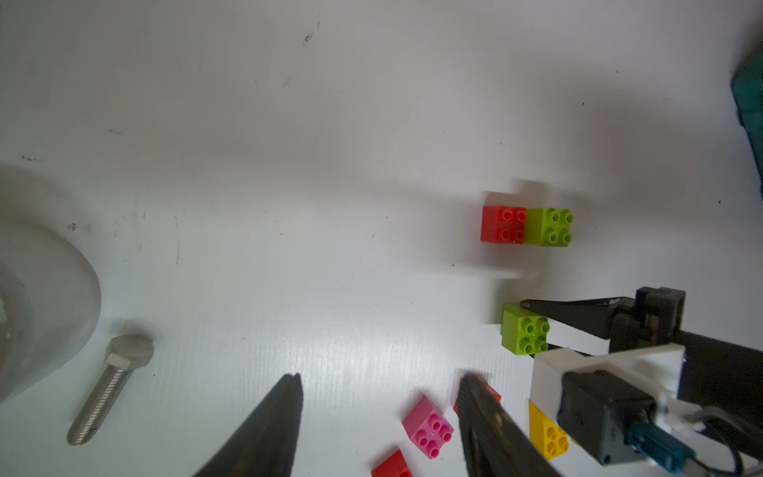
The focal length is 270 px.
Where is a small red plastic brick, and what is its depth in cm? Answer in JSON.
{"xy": [504, 219], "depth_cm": 23.8}
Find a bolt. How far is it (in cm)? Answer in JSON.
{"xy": [131, 348], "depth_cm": 16.8}
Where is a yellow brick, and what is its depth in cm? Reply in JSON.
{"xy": [547, 434], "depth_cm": 27.4}
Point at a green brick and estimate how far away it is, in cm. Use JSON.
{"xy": [525, 326], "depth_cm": 23.9}
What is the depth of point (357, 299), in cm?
22.4
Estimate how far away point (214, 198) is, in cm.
18.8
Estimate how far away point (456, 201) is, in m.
0.245
